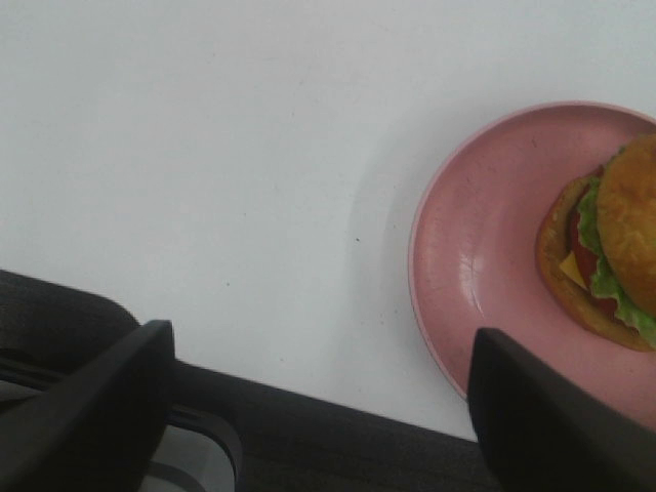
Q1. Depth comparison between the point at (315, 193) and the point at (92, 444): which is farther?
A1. the point at (315, 193)

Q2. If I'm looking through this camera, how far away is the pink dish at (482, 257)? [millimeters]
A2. 303 mm

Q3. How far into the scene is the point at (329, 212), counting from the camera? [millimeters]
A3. 309 mm

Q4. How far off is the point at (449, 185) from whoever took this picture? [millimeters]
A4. 305 mm

